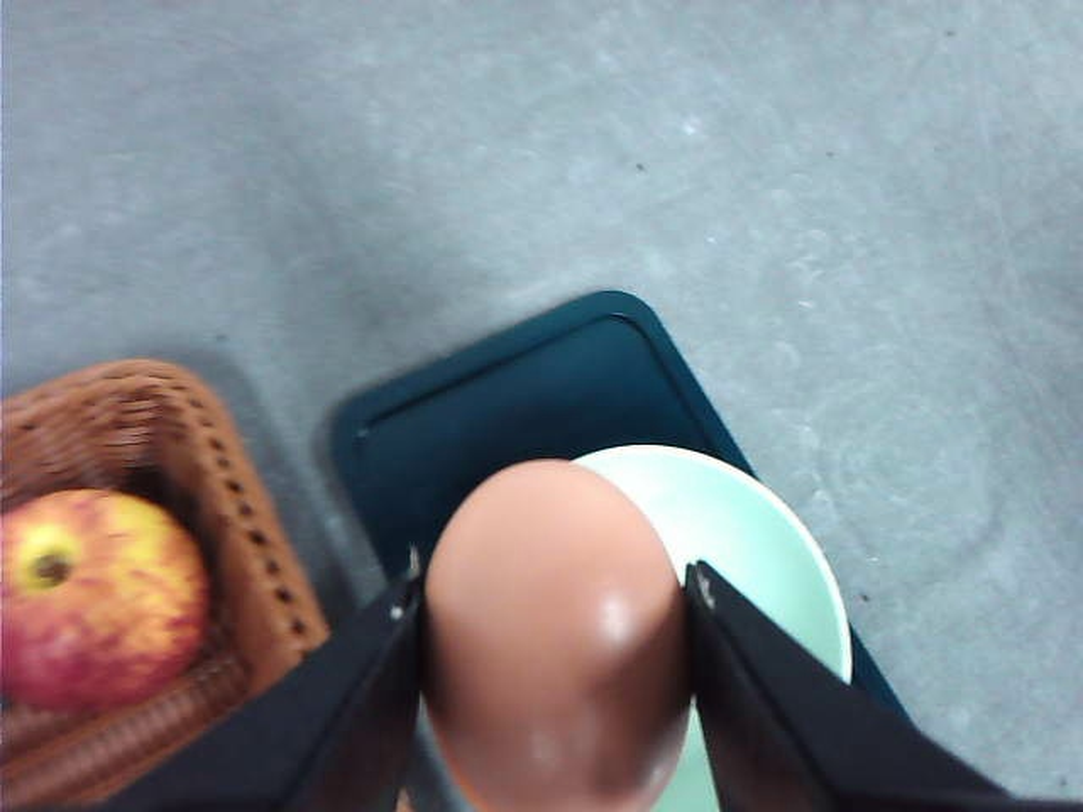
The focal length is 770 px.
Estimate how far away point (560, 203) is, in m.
0.40
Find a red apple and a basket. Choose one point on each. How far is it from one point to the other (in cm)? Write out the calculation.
Red apple: at (107, 596), depth ≈ 23.3 cm
Basket: at (137, 427), depth ≈ 28.7 cm
Gap in the image plane ≈ 5.4 cm
Depth gap = 28.7 − 23.3 = 5.4 cm
Distance = √(gap in the image plane² + depth gap²) = √(5.4² + 5.4²) = 7.6 cm
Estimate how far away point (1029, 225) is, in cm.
42.6
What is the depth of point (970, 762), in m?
0.32
